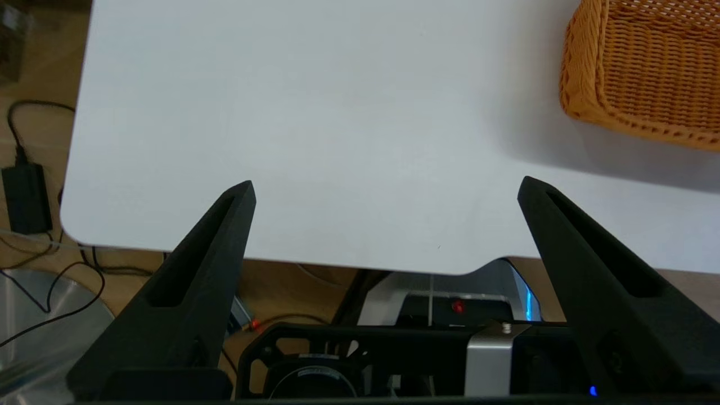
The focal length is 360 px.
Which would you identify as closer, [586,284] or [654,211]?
[586,284]

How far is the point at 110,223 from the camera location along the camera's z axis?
0.345 meters

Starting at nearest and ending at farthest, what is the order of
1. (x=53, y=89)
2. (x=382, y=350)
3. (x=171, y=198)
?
1. (x=171, y=198)
2. (x=382, y=350)
3. (x=53, y=89)

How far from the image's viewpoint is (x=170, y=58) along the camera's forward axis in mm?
359

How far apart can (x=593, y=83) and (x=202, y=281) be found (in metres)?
0.363

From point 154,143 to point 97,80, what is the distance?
0.264 feet

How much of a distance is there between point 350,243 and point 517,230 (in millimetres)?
188

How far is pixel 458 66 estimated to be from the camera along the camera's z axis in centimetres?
40.1

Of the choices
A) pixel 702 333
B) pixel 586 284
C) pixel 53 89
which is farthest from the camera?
pixel 53 89

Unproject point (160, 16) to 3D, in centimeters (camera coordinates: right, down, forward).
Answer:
(-20.5, -19.1, 35.9)

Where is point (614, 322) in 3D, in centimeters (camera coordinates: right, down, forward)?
(5.4, 2.5, 7.8)

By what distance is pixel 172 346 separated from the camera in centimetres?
6.5

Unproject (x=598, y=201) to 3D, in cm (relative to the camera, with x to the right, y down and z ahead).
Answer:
(27.1, -0.7, 41.9)

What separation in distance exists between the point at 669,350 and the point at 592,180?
0.414 meters

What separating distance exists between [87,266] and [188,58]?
89.0cm

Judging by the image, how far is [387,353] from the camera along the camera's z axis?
395 millimetres

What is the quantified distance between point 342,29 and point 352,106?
0.272 feet

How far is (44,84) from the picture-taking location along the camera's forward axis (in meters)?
0.972

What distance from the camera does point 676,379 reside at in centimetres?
6.3

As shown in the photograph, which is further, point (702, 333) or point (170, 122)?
point (170, 122)

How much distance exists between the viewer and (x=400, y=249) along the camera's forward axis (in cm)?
38.4

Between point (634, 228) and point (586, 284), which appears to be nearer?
point (586, 284)

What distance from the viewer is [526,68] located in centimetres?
41.3
